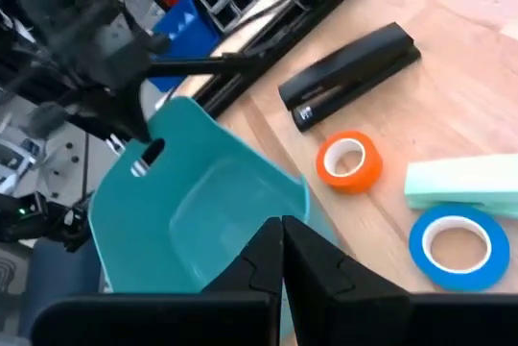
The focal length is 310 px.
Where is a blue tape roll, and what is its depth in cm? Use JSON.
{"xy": [457, 244], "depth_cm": 24.2}
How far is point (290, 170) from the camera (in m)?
0.380
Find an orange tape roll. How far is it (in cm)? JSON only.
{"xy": [349, 160], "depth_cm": 33.4}
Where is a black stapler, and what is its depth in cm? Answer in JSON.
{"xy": [349, 62], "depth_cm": 32.7}
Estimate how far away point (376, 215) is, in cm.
29.4
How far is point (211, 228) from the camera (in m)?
0.405
